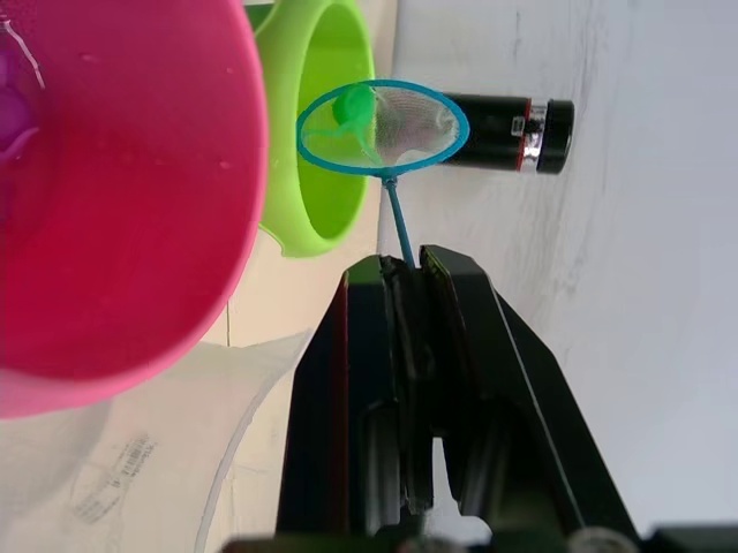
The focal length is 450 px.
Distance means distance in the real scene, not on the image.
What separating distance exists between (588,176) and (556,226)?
68 millimetres

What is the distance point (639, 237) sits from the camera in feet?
1.76

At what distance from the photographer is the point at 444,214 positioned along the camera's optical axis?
0.57 metres

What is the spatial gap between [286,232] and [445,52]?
45.2 centimetres

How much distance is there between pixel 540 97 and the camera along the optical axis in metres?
0.54

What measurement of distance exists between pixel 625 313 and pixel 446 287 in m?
0.57

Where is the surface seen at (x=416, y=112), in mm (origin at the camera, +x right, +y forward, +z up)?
(20, 192, 68)

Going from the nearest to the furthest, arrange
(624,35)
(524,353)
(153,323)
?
(524,353) → (153,323) → (624,35)

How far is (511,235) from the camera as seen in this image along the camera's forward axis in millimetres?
567

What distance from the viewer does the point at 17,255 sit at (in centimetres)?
15.0

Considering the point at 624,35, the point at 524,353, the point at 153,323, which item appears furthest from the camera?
the point at 624,35

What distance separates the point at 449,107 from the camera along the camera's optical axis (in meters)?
0.20

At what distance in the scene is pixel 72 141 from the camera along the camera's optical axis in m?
0.16

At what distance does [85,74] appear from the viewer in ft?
0.48

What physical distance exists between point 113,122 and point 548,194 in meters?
0.50

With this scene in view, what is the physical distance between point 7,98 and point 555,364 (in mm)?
181

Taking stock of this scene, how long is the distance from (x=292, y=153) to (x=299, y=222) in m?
0.03

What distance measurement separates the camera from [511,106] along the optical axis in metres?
0.41

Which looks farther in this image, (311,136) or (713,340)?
(713,340)

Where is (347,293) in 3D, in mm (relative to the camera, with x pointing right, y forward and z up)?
(-4, 72, -3)

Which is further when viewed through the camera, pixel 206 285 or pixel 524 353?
pixel 206 285

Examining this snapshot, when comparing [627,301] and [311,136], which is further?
[627,301]

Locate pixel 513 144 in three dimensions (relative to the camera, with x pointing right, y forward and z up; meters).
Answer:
(0.131, 0.412, 0.117)
